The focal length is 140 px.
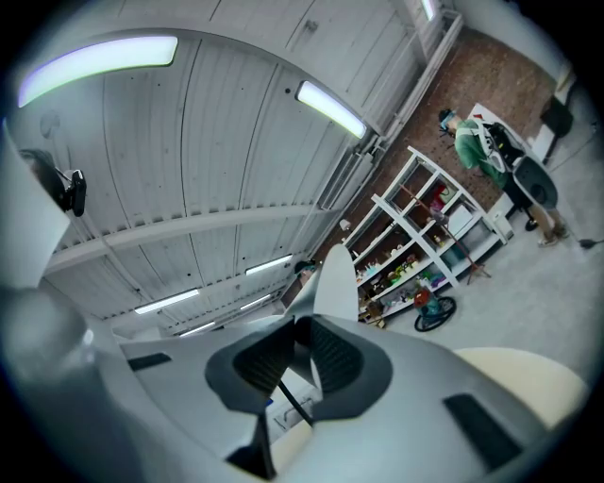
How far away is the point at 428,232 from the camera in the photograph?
2.002 metres

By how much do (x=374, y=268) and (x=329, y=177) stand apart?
1.851 meters

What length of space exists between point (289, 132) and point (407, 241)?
234.6 centimetres

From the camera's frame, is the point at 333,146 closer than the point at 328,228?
Yes

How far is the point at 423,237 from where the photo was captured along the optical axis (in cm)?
200.2

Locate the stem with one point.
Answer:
(293, 404)

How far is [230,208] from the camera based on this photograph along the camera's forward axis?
1.817 metres

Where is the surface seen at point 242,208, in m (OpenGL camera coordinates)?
(-0.941, 0.548, -1.942)

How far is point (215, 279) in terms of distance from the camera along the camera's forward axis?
9.368ft

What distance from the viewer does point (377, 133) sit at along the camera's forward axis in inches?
78.89

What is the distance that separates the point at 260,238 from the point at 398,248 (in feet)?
8.531

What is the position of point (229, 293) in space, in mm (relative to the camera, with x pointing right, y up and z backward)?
(-2200, -1404, -3682)

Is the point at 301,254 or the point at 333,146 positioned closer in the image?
the point at 333,146

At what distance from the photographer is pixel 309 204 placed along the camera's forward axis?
9.461 feet

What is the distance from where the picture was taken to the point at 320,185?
8.564 feet

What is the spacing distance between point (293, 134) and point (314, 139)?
1.238 feet

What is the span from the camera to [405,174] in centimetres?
188.0
